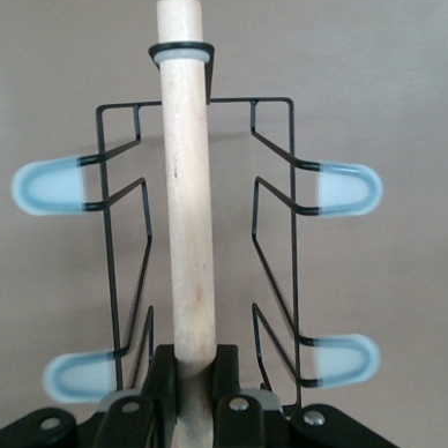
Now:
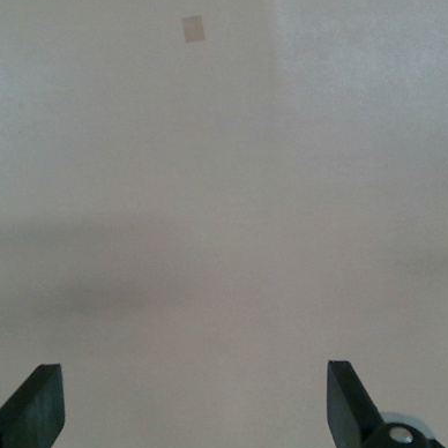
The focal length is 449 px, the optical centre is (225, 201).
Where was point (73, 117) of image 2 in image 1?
out of view
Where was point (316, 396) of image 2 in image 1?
out of view
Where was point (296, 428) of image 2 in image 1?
out of view
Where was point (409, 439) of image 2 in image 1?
on the gripper
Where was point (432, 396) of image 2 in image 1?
out of view
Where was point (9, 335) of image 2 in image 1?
out of view
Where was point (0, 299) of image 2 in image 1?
out of view
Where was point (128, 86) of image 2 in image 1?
out of view
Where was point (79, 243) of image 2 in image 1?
out of view
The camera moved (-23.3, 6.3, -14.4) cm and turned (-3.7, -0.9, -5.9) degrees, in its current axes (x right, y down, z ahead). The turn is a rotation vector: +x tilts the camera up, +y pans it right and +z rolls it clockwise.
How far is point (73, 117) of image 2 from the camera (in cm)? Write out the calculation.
In image 1: out of view, so can't triangulate
Depth by eye ≈ 56.2 cm
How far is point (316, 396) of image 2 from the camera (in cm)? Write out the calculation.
In image 1: out of view, so can't triangulate
Depth by eye ≈ 61.9 cm
